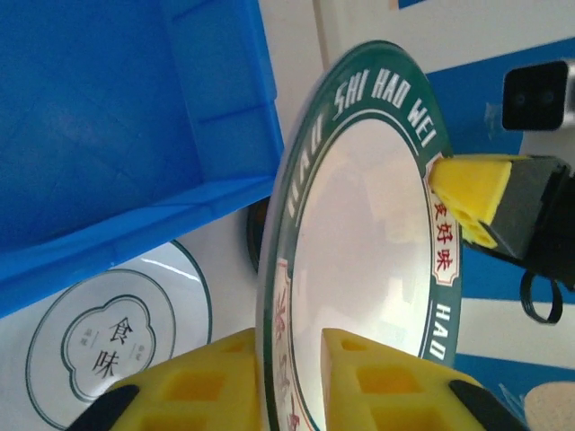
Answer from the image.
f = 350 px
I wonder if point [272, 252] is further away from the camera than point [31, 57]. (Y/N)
N
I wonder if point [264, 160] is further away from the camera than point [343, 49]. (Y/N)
N
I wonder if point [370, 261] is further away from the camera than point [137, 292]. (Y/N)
N
